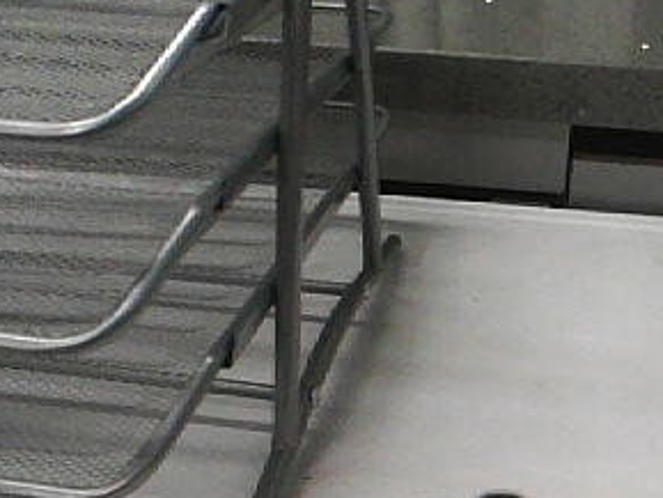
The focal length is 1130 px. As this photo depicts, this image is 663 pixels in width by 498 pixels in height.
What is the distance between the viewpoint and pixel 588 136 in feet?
2.300

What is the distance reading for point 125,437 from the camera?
0.473m

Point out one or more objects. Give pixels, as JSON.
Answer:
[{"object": "rack", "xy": [76, 212]}]

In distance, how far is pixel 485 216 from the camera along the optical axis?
0.692 meters

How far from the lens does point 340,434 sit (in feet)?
1.563

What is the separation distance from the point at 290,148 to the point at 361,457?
0.132 metres

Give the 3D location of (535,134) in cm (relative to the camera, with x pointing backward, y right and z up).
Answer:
(-68.5, 12.5, 7.0)

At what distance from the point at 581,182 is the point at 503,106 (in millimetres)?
71

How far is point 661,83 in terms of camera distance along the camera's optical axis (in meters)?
0.644

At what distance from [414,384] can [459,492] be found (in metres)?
0.084

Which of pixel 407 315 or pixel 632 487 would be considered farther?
pixel 407 315

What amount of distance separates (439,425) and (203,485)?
10.3 centimetres

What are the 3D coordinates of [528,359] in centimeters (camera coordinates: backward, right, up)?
(-53.2, 9.4, -5.3)

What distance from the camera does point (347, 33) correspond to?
0.519 m

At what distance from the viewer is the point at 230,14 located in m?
0.354

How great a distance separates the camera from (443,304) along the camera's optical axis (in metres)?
0.587

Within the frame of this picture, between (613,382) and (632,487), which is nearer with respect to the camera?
(632,487)

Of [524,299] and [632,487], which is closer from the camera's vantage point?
[632,487]
